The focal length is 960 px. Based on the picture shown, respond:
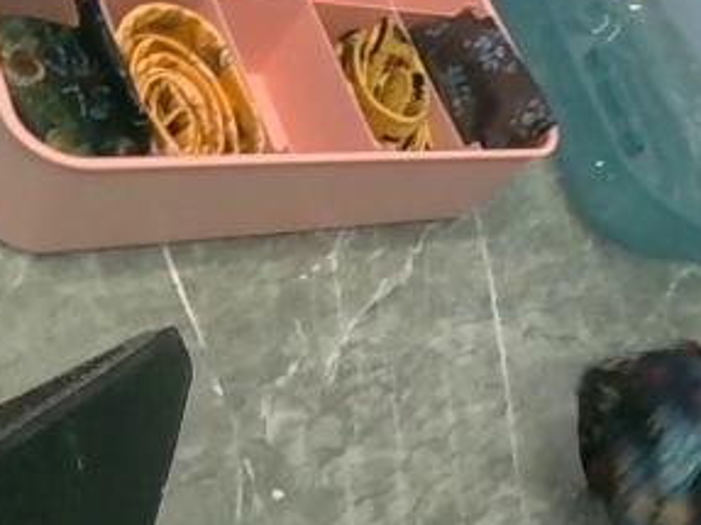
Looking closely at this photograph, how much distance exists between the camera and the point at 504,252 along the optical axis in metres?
0.601

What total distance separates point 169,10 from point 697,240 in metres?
0.371

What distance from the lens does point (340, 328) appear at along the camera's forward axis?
0.508 metres

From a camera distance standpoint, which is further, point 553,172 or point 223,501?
point 553,172

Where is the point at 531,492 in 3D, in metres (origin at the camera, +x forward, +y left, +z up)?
(0.510, -0.098, -0.124)

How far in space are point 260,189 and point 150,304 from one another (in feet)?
0.243

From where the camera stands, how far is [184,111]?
0.482 metres

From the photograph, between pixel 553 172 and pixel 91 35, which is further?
pixel 553 172

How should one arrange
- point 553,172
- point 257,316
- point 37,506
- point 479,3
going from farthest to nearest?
point 553,172 > point 479,3 > point 257,316 > point 37,506

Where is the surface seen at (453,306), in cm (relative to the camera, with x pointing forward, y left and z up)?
(55.4, -6.0, -2.5)

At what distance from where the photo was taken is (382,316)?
52.6 cm

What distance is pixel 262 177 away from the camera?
0.441 meters

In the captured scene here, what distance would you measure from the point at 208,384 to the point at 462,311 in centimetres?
16.7

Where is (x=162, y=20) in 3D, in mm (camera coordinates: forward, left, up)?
(483, 90, 119)

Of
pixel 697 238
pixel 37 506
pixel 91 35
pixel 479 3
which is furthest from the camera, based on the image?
pixel 697 238

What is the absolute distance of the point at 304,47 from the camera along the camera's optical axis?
524 mm

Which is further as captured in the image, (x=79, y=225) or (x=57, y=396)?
(x=79, y=225)

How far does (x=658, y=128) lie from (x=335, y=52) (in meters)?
0.367

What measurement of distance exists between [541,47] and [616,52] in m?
0.169

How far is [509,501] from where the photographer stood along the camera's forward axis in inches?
19.64

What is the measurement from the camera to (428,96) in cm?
53.3

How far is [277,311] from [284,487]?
9.2cm

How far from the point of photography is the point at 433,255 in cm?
56.9
